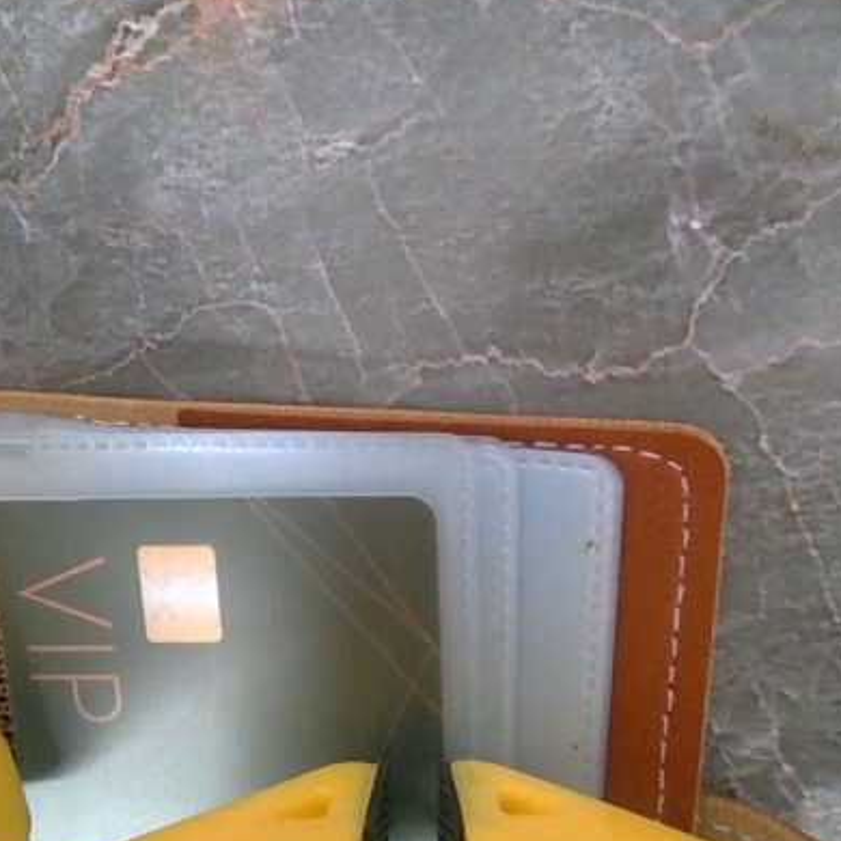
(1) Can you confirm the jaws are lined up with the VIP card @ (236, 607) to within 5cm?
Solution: yes
